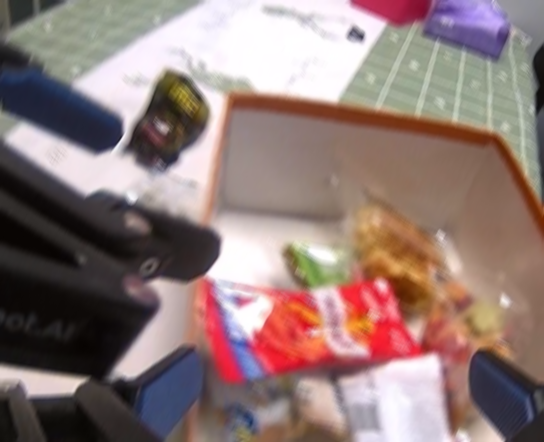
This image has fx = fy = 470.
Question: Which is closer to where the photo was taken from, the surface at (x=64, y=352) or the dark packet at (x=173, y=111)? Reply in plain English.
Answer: Comparing the surface at (x=64, y=352) and the dark packet at (x=173, y=111), the smaller distance from the camera belongs to the surface at (x=64, y=352).

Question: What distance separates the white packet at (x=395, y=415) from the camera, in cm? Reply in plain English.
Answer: From the lens, the white packet at (x=395, y=415) is about 22.6 cm away.

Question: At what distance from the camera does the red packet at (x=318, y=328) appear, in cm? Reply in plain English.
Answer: The red packet at (x=318, y=328) lies at roughly 25.8 cm from the camera.

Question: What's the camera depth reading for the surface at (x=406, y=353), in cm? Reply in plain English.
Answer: The estimated depth of the surface at (x=406, y=353) from the camera is 26.9 cm.

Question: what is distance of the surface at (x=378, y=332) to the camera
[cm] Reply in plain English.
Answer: The estimated depth of the surface at (x=378, y=332) from the camera is 27.4 cm.

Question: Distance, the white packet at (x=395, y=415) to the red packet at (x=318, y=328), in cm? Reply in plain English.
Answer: The white packet at (x=395, y=415) and the red packet at (x=318, y=328) are 6.4 cm apart.

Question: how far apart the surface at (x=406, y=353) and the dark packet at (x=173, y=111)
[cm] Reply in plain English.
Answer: Taking depth into account, the surface at (x=406, y=353) and the dark packet at (x=173, y=111) are 30.2 cm apart.

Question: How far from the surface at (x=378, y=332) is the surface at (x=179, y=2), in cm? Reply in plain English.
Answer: The surface at (x=179, y=2) and the surface at (x=378, y=332) are 66.4 cm apart.

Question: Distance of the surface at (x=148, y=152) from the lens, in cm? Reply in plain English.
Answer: From where the picture was taken, the surface at (x=148, y=152) is about 42.7 cm away.

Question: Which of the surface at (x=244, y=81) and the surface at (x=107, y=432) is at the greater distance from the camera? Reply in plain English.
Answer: Looking at the surface at (x=244, y=81) and the surface at (x=107, y=432), the one further back is the surface at (x=244, y=81).

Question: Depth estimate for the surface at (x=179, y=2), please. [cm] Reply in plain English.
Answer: The surface at (x=179, y=2) lies at roughly 72.8 cm from the camera.

